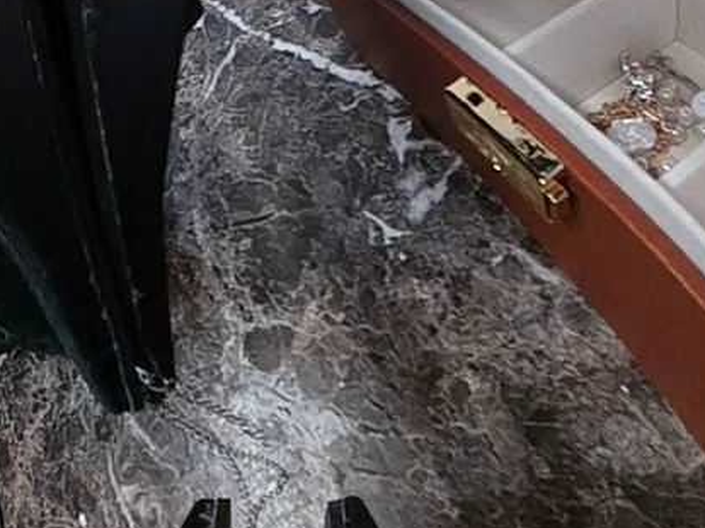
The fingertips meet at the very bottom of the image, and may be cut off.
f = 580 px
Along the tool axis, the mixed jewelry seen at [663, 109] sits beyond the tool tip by 0.078 m.
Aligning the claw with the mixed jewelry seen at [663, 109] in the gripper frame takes 0.110 m right and 0.057 m up.
